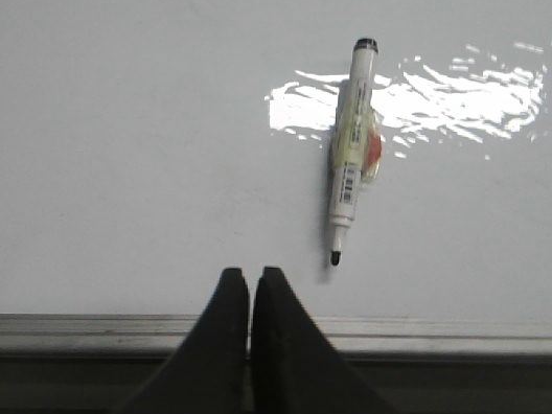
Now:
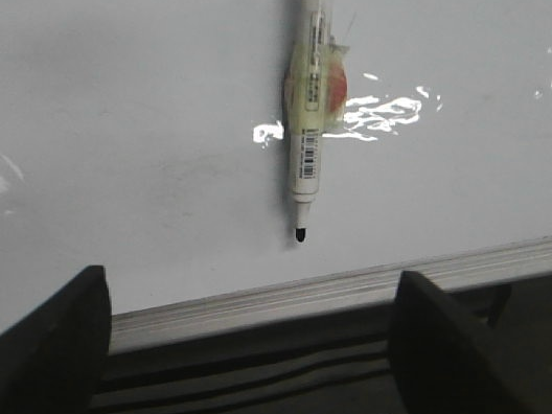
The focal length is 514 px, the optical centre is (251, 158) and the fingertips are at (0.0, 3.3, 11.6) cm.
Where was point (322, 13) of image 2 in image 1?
[366, 79]
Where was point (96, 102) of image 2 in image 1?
[184, 134]
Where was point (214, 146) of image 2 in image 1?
[269, 181]
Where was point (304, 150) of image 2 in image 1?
[345, 179]
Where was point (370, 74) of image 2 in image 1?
[400, 153]
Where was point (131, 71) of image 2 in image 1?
[214, 116]
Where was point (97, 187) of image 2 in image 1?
[171, 198]
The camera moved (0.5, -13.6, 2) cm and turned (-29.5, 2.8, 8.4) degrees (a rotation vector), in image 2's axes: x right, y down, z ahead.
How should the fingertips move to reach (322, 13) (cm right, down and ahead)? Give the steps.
Match in image 1: (366, 79)
Lens distortion: small
Without the rotation = (366, 79) rotated by (29.5, -2.8, -8.4) degrees = (327, -264)
Shift in y = -264 - 13 = -277 px
Pixels from centre = -264 - 158 = -422 px
Depth = (focal length * move down - pixels from centre * move ahead) / shift = (514 * (-13.6) - (-422) * 2) / (-277) = (-6990.4 - (-844)) / (-277) = -6146.4 / (-277) = 22.2 cm
Right of the camera = (x - centre x) * depth / focal length = (322 - 251) * 22.2 / 514 = 3.1 cm
Down from the camera = (y - centre y) * depth / focal length = (13 - 158) * 22.2 / 514 = -6.3 cm
Offset = (right, down, depth) - fingertips = (3.1, -6.3, 22.2) - (0.0, 3.3, 11.6) = (3.1, -9.6, 10.6) cm
Between the fingers? no
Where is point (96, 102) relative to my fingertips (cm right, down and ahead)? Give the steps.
Match in image 1: (184, 134)
Lens distortion: small
Without the rotation = (184, 134) rotated by (29.5, -2.8, -8.4) degrees = (118, -151)
Shift in y = -151 - 102 = -253 px
Pixels from centre = -151 - 158 = -309 px
Depth = (focal length * move down - pixels from centre * move ahead) / shift = (514 * (-13.6) - (-309) * 2) / (-253) = (-6990.4 - (-618)) / (-253) = -6372.4 / (-253) = 25.2 cm
Right of the camera = (x - centre x) * depth / focal length = (96 - 251) * 25.2 / 514 = -7.6 cm
Down from the camera = (y - centre y) * depth / focal length = (102 - 158) * 25.2 / 514 = -2.7 cm
Offset = (right, down, depth) - fingertips = (-7.6, -2.7, 25.2) - (0.0, 3.3, 11.6) = (-7.6, -6.0, 13.6) cm
Between the fingers? no
